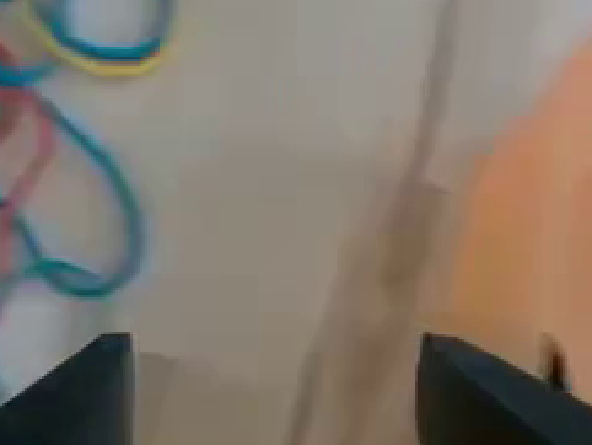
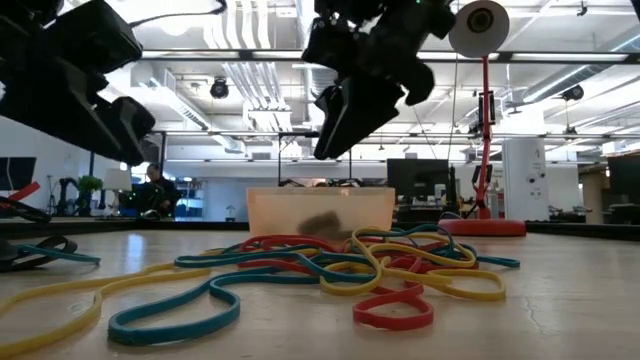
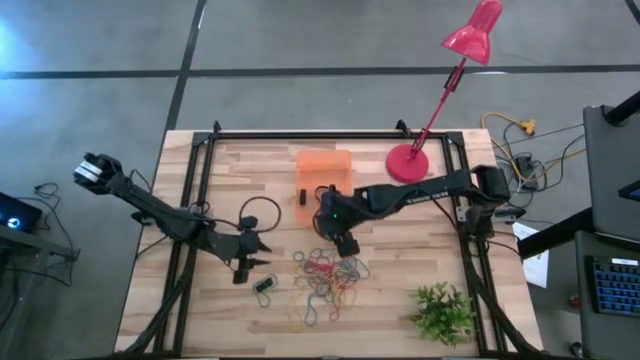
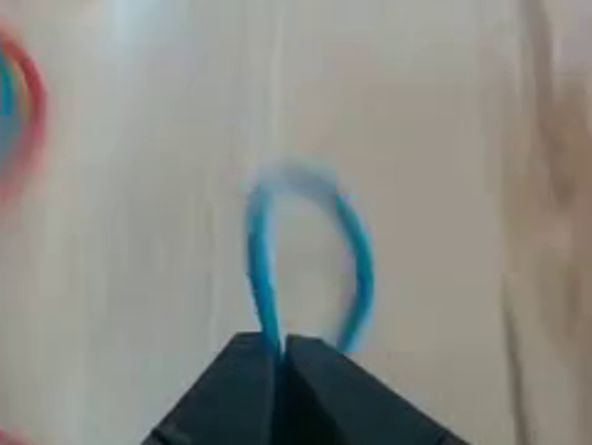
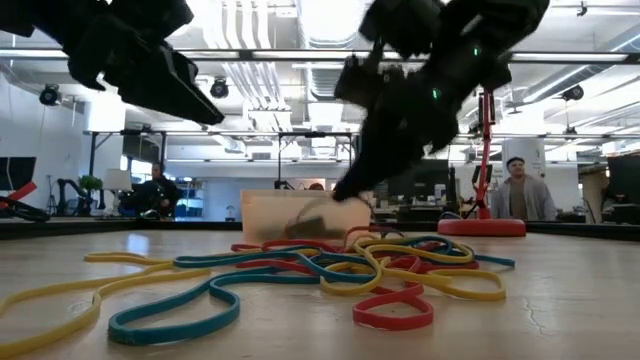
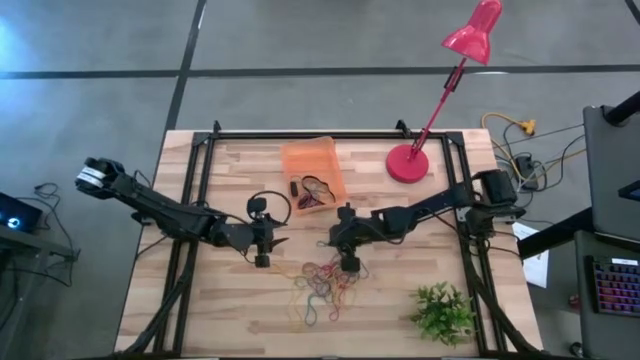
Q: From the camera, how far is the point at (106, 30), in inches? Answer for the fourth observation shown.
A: About 7.0 inches from the camera.
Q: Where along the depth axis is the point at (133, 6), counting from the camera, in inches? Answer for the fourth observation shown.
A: That's 7.1 inches.
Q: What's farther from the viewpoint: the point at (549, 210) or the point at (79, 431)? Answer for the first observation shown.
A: Probably the point at (549, 210).
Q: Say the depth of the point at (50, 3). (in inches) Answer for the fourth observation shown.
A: About 7.0 inches from the camera.
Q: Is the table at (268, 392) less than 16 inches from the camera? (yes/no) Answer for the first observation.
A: Yes.
